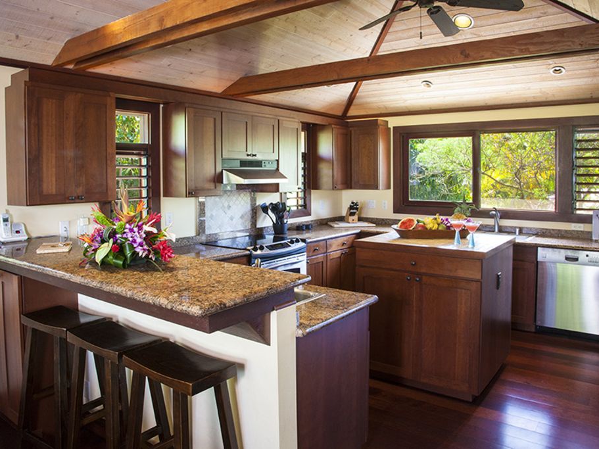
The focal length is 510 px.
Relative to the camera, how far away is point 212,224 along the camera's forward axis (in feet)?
16.0

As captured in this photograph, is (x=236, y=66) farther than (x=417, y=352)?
Yes

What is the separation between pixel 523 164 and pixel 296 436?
441cm

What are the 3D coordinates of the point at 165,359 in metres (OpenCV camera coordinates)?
(-0.57, 0.57, 2.15)

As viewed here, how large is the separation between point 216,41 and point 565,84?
128 inches

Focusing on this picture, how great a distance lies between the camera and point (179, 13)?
2.62m

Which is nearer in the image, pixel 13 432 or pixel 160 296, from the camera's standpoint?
pixel 160 296

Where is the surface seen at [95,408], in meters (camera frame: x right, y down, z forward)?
(-1.24, 1.12, 3.11)

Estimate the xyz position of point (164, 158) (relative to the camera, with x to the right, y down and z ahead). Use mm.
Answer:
(-1153, -566, 4336)

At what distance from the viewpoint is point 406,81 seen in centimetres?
527

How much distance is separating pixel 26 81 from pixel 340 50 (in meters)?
2.63

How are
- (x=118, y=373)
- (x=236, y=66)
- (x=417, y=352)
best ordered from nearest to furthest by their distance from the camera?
(x=118, y=373) → (x=417, y=352) → (x=236, y=66)

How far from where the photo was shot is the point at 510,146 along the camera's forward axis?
5.51m

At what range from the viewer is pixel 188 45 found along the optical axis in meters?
3.78

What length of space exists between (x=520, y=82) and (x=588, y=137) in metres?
0.93

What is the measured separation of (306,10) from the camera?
153 inches

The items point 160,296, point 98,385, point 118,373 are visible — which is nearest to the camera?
point 160,296

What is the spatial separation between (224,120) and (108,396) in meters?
2.83

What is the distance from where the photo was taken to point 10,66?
3331 mm

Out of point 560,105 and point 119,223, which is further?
point 560,105

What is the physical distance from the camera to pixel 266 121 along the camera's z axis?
16.4 feet

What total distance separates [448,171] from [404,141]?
2.22 feet

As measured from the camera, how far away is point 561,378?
151 inches
